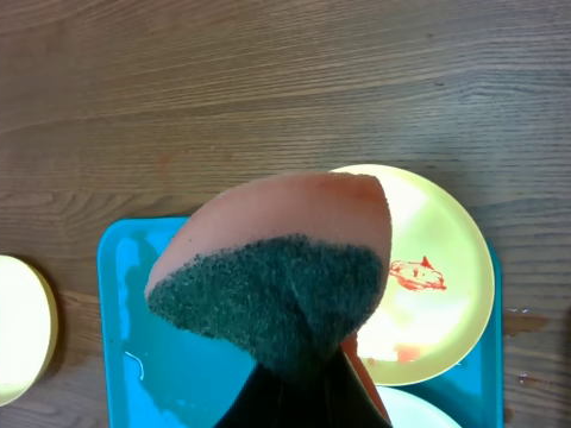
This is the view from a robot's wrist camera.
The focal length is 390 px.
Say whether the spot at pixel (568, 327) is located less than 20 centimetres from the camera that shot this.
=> no
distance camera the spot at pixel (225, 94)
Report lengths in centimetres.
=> approx. 38.5 centimetres
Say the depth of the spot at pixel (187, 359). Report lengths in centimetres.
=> approx. 42.4 centimetres
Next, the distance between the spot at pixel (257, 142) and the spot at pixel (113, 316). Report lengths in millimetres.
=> approx. 269 millimetres
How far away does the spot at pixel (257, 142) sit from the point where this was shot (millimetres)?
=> approx. 375 millimetres
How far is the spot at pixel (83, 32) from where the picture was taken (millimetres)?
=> approx. 453 millimetres
